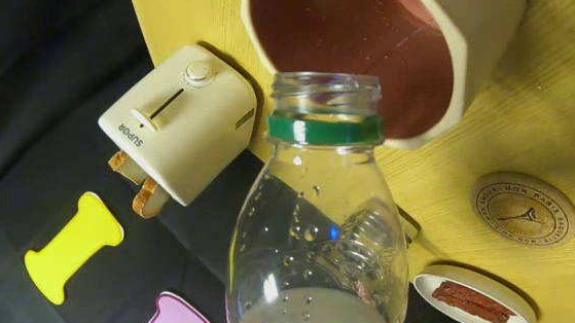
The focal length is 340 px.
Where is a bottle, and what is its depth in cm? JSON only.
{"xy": [316, 262], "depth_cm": 8.9}
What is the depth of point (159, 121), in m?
0.334
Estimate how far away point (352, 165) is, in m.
0.091
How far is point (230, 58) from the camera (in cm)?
36.3
